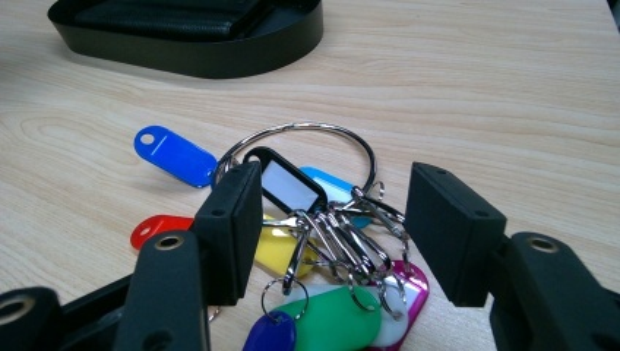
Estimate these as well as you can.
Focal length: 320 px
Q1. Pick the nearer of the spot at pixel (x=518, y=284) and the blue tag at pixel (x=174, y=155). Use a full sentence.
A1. Of the spot at pixel (x=518, y=284) and the blue tag at pixel (x=174, y=155), the one in front from the camera's view is the spot at pixel (x=518, y=284).

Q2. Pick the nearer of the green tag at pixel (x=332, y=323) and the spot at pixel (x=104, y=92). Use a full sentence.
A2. Of the green tag at pixel (x=332, y=323) and the spot at pixel (x=104, y=92), the one in front from the camera's view is the green tag at pixel (x=332, y=323).

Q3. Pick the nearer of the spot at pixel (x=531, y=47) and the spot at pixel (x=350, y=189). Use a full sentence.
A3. Of the spot at pixel (x=531, y=47) and the spot at pixel (x=350, y=189), the one in front from the camera's view is the spot at pixel (x=350, y=189).

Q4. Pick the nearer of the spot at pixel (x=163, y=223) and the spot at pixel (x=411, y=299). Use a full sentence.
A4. Of the spot at pixel (x=163, y=223) and the spot at pixel (x=411, y=299), the one in front from the camera's view is the spot at pixel (x=411, y=299).

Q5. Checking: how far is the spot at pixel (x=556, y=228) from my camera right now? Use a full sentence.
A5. By my estimate, the spot at pixel (x=556, y=228) is 14 cm from the camera.

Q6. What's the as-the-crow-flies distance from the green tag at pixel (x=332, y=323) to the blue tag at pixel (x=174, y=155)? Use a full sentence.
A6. The vector from the green tag at pixel (x=332, y=323) to the blue tag at pixel (x=174, y=155) has a length of 12 cm.

